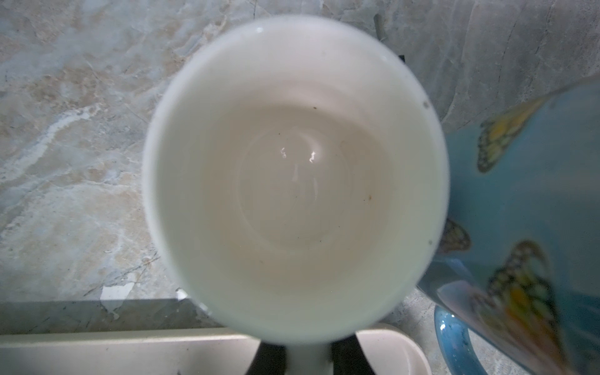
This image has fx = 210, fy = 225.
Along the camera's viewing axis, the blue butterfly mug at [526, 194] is 5 centimetres out.
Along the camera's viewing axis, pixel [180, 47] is 14 centimetres out.
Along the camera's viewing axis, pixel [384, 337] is 14 centimetres out.
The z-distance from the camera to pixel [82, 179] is 13 centimetres.
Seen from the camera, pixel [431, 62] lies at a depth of 16 centimetres.
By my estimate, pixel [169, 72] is 14 centimetres from the camera.
